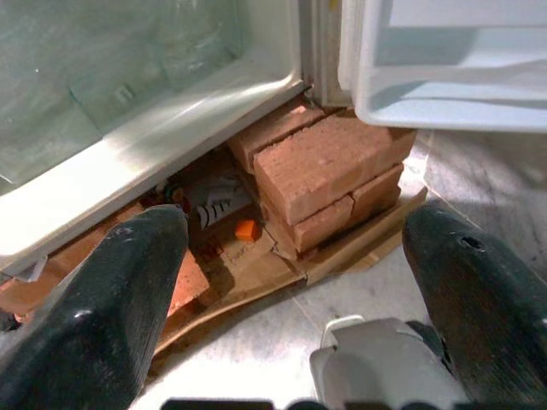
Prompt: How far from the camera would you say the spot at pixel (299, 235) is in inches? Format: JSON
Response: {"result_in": 19.2}

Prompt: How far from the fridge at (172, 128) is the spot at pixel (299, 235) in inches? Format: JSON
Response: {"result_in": 8.8}

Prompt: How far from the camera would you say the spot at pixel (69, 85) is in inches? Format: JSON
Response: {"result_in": 14.9}

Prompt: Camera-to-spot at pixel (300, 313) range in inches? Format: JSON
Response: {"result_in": 22.1}

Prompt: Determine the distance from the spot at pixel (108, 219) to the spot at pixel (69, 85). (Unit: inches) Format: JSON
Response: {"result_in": 6.4}

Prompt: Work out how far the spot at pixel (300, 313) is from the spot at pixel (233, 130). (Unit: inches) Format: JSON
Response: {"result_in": 12.3}

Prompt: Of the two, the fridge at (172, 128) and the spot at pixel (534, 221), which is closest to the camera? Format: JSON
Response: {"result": "fridge at (172, 128)"}

